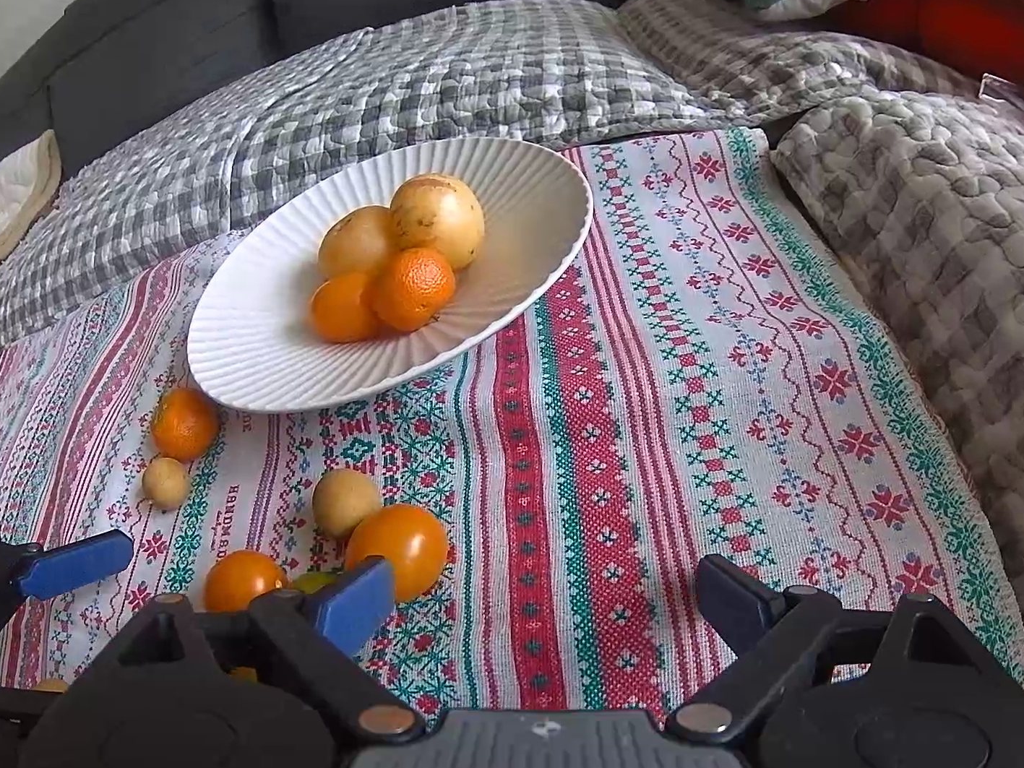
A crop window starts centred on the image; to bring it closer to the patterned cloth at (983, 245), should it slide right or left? Right.
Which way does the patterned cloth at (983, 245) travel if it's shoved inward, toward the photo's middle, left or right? Left.
